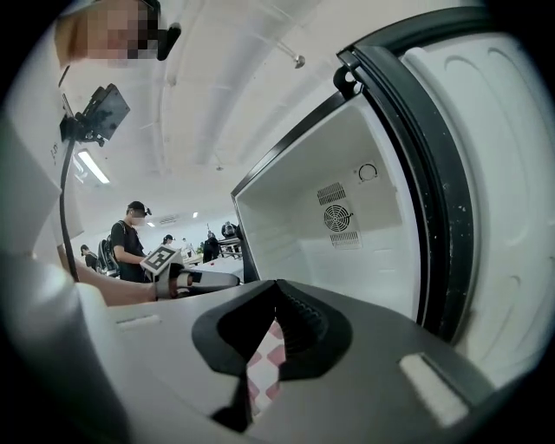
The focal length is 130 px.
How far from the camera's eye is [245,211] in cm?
39.3

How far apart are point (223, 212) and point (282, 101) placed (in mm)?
4193

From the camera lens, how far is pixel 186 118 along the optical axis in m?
2.011

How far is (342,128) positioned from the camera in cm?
16.0

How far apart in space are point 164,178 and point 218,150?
1.963 meters

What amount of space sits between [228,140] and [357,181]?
384.2cm

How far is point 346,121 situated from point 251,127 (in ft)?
12.060

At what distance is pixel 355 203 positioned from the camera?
324mm

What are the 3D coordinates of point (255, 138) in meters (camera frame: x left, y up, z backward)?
(0.635, 2.336, -3.363)

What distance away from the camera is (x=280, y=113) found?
8.849 feet

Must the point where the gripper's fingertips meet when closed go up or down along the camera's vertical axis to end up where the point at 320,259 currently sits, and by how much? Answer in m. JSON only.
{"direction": "down", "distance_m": 0.092}

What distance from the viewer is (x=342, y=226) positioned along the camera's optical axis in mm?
367

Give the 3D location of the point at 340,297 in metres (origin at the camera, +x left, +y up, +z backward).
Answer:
(-0.041, -0.051, -0.074)

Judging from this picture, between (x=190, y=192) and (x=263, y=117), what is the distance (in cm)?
327.2

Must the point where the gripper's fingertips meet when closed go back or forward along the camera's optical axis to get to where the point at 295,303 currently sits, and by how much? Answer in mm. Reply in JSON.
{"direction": "back", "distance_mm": 28}

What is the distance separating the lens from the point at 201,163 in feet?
11.925

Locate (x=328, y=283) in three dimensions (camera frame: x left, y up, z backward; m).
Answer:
(-0.188, -0.235, -0.442)

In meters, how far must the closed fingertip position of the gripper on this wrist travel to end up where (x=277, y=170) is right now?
0.225

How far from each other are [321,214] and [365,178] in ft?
0.571

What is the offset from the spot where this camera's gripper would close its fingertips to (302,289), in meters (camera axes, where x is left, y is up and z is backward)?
(-0.025, 0.002, 0.017)

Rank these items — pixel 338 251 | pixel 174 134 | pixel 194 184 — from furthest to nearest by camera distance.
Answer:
pixel 194 184
pixel 174 134
pixel 338 251

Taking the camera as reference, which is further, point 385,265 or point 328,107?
point 385,265

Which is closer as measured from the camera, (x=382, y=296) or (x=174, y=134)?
(x=382, y=296)

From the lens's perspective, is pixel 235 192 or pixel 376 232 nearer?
pixel 376 232

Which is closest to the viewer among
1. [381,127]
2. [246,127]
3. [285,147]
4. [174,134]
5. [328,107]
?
[381,127]

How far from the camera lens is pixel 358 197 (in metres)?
0.315

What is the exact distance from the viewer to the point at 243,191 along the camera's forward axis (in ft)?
1.150
